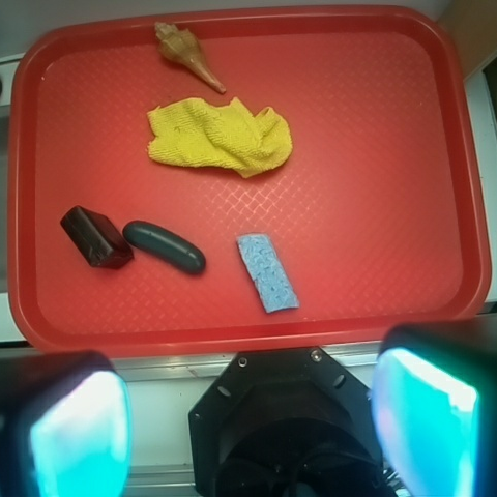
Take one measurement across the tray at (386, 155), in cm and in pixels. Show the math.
Real size ≈ 40.0 cm
Edge pixels: (8, 197), (477, 163)
Apparent size = √((477 - 8)² + (197 - 163)²) = 470 px
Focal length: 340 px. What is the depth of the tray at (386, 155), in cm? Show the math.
Depth = focal length · real size / apparent size = 340 · 40.0 / 470 = 28.9 cm
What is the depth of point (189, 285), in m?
0.282
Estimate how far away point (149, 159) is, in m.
0.290
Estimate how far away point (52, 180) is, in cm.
28.9
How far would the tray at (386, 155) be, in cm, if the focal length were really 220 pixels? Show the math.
Depth = focal length · real size / apparent size = 220 · 40.0 / 470 = 18.7 cm
